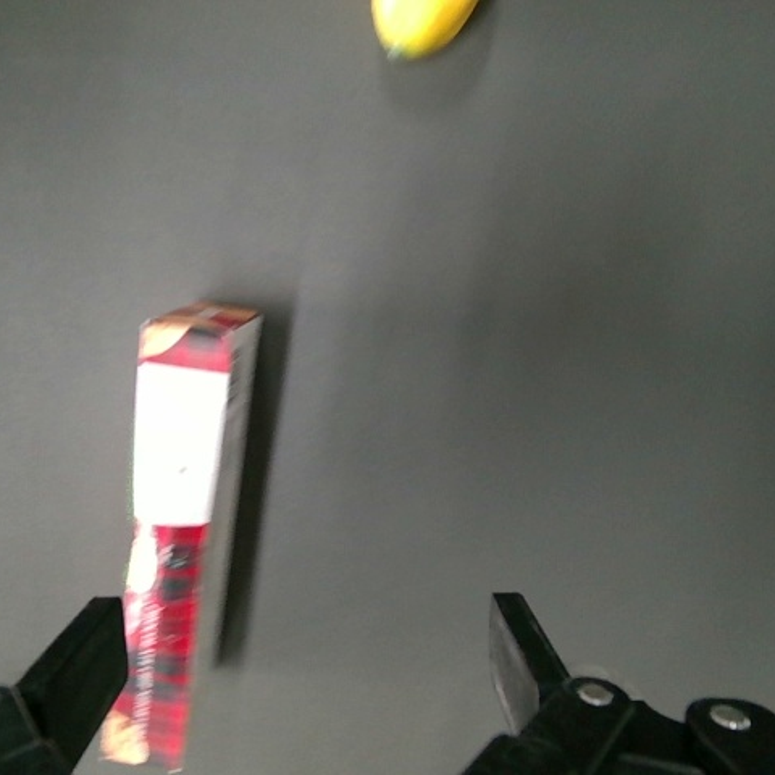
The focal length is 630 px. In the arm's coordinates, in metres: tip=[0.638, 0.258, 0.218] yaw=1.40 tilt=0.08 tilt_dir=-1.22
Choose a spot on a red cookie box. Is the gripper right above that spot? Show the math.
Red cookie box: pixel (189, 517)
Going straight down, the gripper lands at: (351, 409)
Error right in the picture ≈ -0.077 m
Error up in the picture ≈ -0.040 m
Picture right, in the arm's axes = (cos(yaw), sin(yaw)) = (cos(1.40), sin(1.40)) = (0.170, 0.985)
Picture up, in the arm's axes = (-sin(yaw), cos(yaw)) = (-0.985, 0.170)
Move = error right * picture right + error up * picture up = -0.077 * (0.170, 0.985) + (-0.040) * (-0.985, 0.170) = (0.026, -0.083) m
Target = tip + move = (0.638, 0.258) + (0.026, -0.083) = (0.664, 0.175) m
Distance to move = sqrt(0.026^2 + (-0.083)^2) = 0.087 m
Lined up (within 0.02 m)? 0.087 >= 0.02, so no
